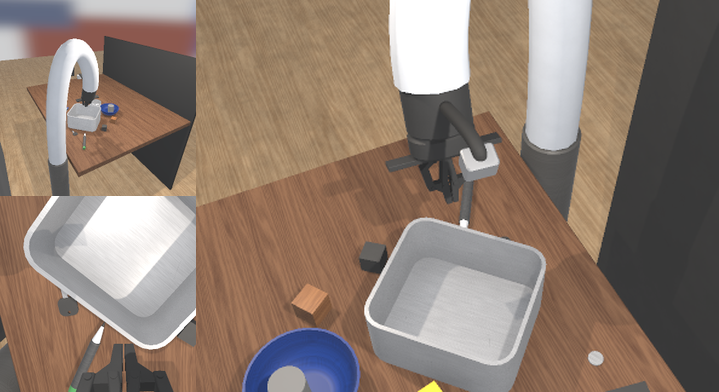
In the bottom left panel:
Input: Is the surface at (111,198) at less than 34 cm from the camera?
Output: Yes
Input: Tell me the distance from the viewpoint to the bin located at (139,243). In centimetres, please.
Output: 27.3 cm or so.
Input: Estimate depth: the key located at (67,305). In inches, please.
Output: 12.1 in or so.
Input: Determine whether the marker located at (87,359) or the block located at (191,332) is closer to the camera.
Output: Going with the block.
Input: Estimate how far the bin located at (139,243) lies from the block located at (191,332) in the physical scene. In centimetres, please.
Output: The distance is about 14.0 cm.
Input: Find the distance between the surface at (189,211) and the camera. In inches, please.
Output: Somewhere near 10.1 in.
